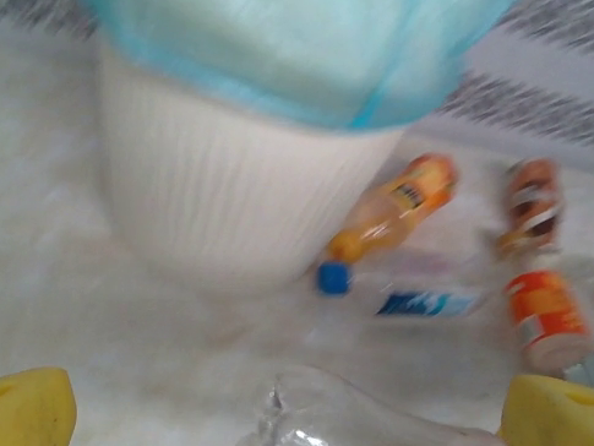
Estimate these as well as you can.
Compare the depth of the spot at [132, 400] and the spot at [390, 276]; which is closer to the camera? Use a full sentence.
Comparing how far the spot at [132, 400] and the spot at [390, 276] are from the camera, the nearer is the spot at [132, 400].

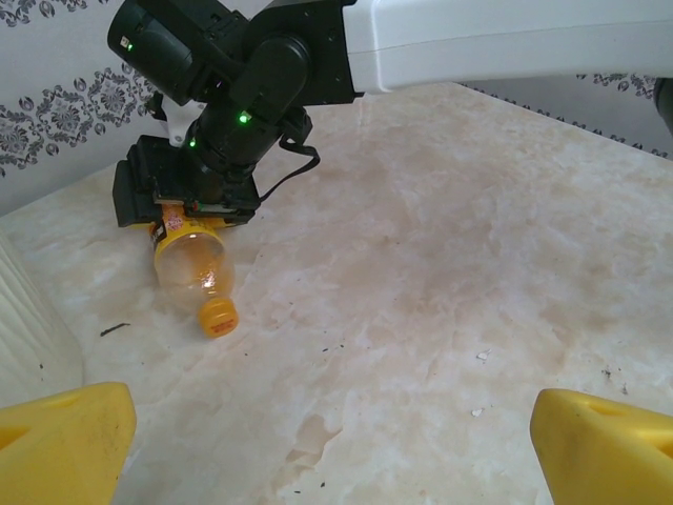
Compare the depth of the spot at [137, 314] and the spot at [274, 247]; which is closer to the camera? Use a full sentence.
Comparing how far the spot at [137, 314] and the spot at [274, 247] are from the camera, the nearer is the spot at [137, 314].

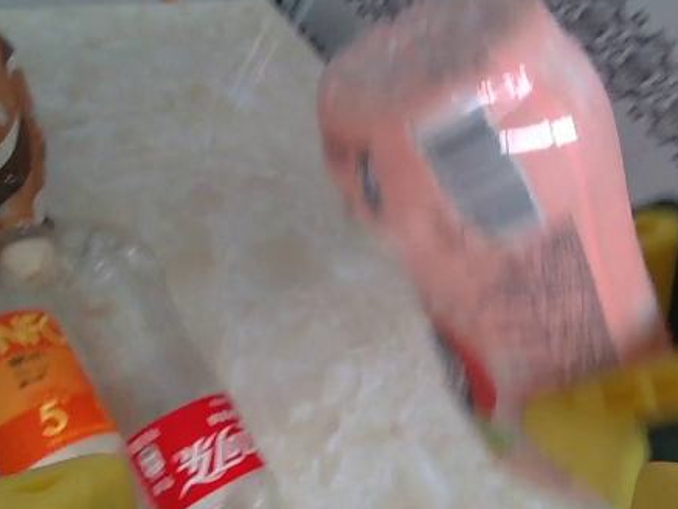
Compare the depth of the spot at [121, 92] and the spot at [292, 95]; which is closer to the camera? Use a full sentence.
Comparing how far the spot at [121, 92] and the spot at [292, 95] are from the camera, the nearer is the spot at [121, 92].

